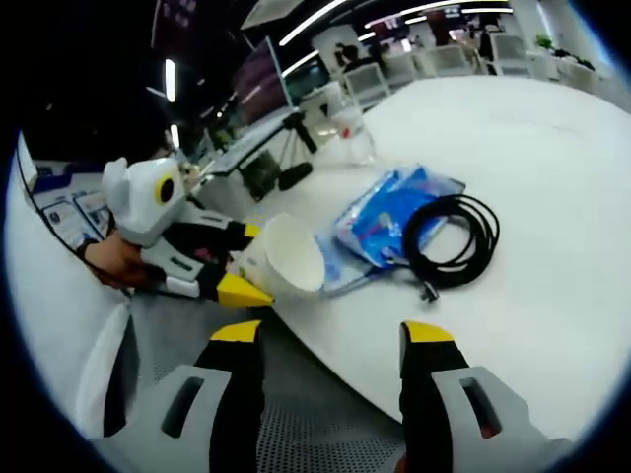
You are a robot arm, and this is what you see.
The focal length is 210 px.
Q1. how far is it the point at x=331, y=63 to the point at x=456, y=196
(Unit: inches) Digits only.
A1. 159.3

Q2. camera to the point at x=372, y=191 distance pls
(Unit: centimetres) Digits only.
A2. 28.1

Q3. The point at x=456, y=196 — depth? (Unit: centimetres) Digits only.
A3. 20.2

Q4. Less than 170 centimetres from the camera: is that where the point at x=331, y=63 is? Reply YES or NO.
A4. NO.

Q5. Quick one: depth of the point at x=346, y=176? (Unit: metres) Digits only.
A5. 0.403

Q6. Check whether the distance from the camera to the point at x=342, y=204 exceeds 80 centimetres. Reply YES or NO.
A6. NO.

